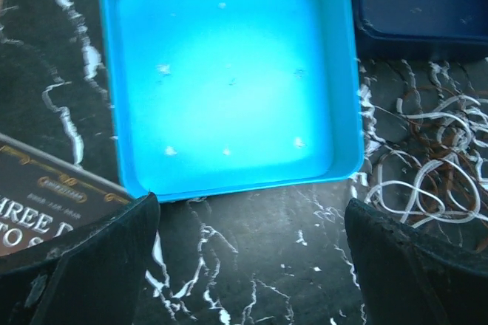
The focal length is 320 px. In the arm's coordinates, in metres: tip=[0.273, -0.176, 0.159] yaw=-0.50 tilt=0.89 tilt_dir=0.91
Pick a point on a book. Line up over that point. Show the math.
Book: at (26, 196)
Spot straight below the gripper: (220, 180)
Error right in the picture ≈ -0.157 m
Error up in the picture ≈ -0.012 m
Picture right, in the arm's axes = (cos(yaw), sin(yaw)) = (cos(-0.50), sin(-0.50)) = (0.878, -0.479)
Picture up, in the arm's axes = (-sin(yaw), cos(yaw)) = (0.479, 0.878)
Move = error right × picture right + error up × picture up = -0.157 × (0.878, -0.479) + (-0.012) × (0.479, 0.878) = (-0.144, 0.065) m
Target = tip + move = (0.273, -0.176) + (-0.144, 0.065) = (0.129, -0.111) m
Distance to move = √((-0.144)² + 0.065²) = 0.158 m
Lined up already (within 0.02 m)? 0.158 ≥ 0.02, so no
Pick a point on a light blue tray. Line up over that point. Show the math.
Light blue tray: at (231, 52)
Spot straight below the gripper: (220, 180)
Error right in the picture ≈ 0.008 m
Error up in the picture ≈ 0.115 m
Picture right, in the arm's axes = (cos(yaw), sin(yaw)) = (cos(-0.50), sin(-0.50)) = (0.878, -0.479)
Picture up, in the arm's axes = (-sin(yaw), cos(yaw)) = (0.479, 0.878)
Move = error right × picture right + error up × picture up = 0.008 × (0.878, -0.479) + 0.115 × (0.479, 0.878) = (0.062, 0.097) m
Target = tip + move = (0.273, -0.176) + (0.062, 0.097) = (0.335, -0.079) m
Distance to move = √(0.062² + 0.097²) = 0.115 m
Lined up already (within 0.02 m)? 0.115 ≥ 0.02, so no
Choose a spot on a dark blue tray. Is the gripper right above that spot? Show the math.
Dark blue tray: at (427, 21)
Spot straight below the gripper: (220, 180)
Error right in the picture ≈ 0.206 m
Error up in the picture ≈ 0.161 m
Picture right, in the arm's axes = (cos(yaw), sin(yaw)) = (cos(-0.50), sin(-0.50)) = (0.878, -0.479)
Picture up, in the arm's axes = (-sin(yaw), cos(yaw)) = (0.479, 0.878)
Move = error right × picture right + error up × picture up = 0.206 × (0.878, -0.479) + 0.161 × (0.479, 0.878) = (0.258, 0.043) m
Target = tip + move = (0.273, -0.176) + (0.258, 0.043) = (0.531, -0.133) m
Distance to move = √(0.258² + 0.043²) = 0.262 m
Lined up (within 0.02 m)? 0.262 ≥ 0.02, so no
